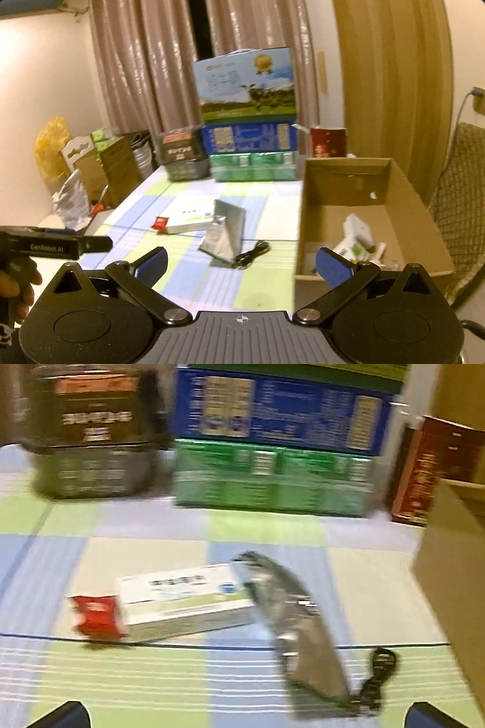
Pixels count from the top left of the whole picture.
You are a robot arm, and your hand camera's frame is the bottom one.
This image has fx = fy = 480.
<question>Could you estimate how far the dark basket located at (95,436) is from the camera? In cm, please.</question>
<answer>Estimated at 56.1 cm.</answer>
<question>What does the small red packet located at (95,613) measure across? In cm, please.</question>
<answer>About 4.2 cm across.</answer>
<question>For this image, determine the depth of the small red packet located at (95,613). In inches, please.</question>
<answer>Looks like 16.7 in.</answer>
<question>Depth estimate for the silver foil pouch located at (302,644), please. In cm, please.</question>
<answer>39.0 cm from the camera.</answer>
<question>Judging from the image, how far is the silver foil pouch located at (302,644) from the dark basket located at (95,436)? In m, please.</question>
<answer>Just about 0.374 m.</answer>
